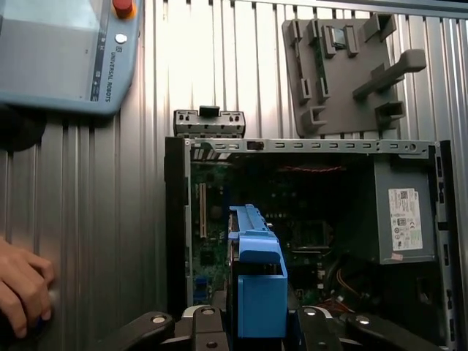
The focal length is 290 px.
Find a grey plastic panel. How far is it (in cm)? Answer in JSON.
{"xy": [347, 69], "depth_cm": 53.6}
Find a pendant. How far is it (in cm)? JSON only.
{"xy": [66, 51], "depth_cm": 44.0}
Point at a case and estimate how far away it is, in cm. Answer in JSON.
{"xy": [175, 219], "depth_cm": 30.7}
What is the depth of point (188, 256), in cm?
30.9
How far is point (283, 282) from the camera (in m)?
0.115
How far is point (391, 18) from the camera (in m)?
0.519
